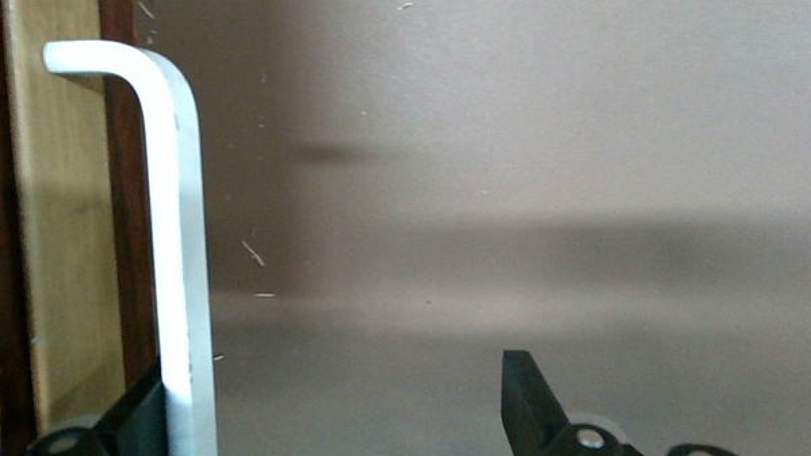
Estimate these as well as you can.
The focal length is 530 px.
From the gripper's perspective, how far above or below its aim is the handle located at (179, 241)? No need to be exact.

Up: 5 centimeters

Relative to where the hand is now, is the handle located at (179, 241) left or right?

Left

